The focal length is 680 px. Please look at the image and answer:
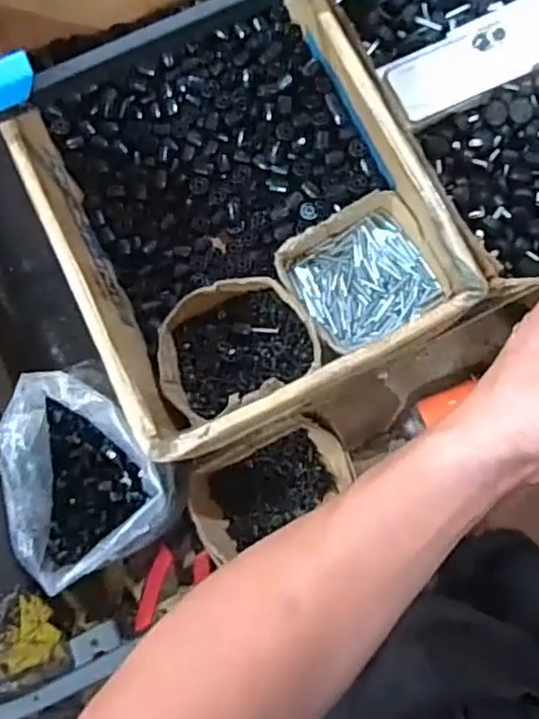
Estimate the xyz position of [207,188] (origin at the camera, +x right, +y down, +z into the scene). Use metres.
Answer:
(-0.070, -0.210, 0.789)

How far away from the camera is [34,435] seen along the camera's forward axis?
2.188 feet

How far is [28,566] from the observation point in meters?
0.653

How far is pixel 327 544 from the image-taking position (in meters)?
0.362

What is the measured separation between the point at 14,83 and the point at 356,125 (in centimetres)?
35.8

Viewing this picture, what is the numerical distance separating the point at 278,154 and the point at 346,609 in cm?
55.1

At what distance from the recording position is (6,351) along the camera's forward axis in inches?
35.24

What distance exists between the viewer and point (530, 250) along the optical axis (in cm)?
72.5

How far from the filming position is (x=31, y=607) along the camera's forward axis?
25.77 inches

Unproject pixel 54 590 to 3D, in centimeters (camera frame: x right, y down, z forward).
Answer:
(-18.3, 19.2, 65.4)

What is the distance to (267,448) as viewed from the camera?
0.810 meters

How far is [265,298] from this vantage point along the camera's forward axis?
765 millimetres

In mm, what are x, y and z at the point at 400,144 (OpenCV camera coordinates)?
(129, -213, 620)

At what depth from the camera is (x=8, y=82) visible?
0.589 metres
